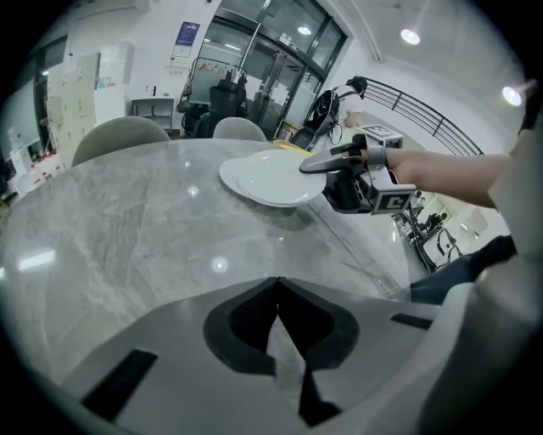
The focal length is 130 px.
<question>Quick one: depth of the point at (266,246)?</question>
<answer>15.5 cm</answer>
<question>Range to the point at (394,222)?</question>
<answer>46.5 cm</answer>
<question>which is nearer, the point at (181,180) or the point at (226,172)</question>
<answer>the point at (181,180)</answer>
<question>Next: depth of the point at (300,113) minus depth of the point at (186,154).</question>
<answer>289.1 cm</answer>
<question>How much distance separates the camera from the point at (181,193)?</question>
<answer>15.9 cm</answer>
